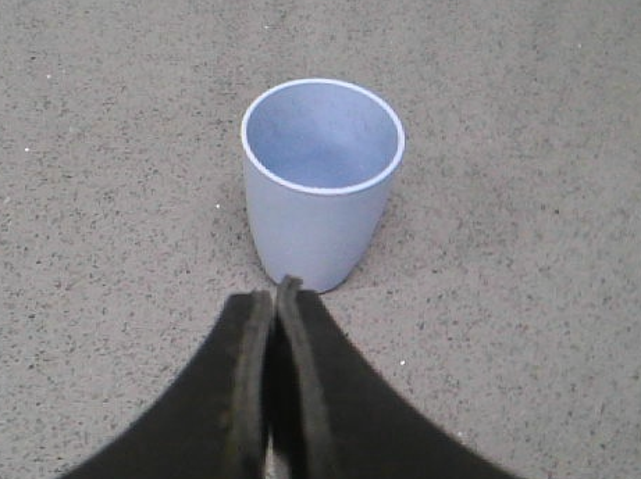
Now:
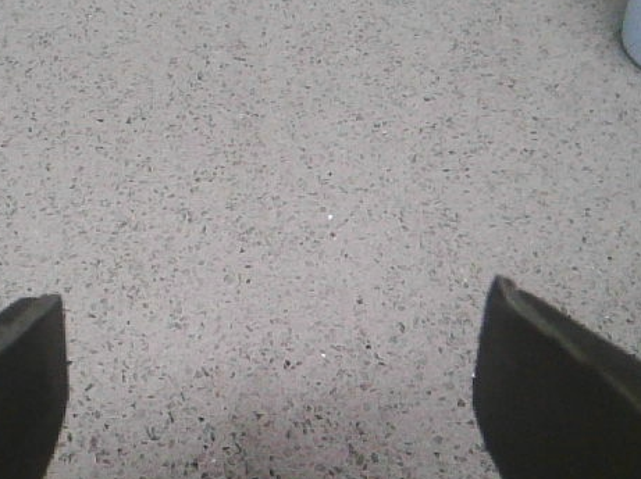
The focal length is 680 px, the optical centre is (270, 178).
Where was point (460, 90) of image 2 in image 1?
[464, 267]
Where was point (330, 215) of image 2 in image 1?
hidden
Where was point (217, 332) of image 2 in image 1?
hidden
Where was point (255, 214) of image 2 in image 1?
hidden
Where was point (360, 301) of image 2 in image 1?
hidden
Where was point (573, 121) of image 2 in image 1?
[562, 303]
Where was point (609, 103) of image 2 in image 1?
[595, 289]
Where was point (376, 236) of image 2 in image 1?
hidden
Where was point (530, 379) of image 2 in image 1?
on the gripper
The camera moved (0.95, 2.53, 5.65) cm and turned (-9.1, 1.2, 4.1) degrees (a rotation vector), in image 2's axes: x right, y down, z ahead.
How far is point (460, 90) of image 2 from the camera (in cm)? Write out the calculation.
In image 1: (464, 267)
Lens distortion: small
Corrected for the turn = (464, 267) rotated by (9.1, -1.2, -4.1) degrees = (449, 145)
Shift in y = 145 - 90 = 55 px
Pixels from centre = 145 - 178 = -33 px
Depth = (focal length * move down - pixels from centre * move ahead) / shift = (680 * 2.53 - (-33) * 5.65) / 55 = (1720.4 - (-186.45)) / 55 = 1906.85 / 55 = 34.7 cm
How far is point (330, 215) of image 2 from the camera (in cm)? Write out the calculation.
In image 1: hidden, so can't triangulate
Estimated depth: about 30.9 cm
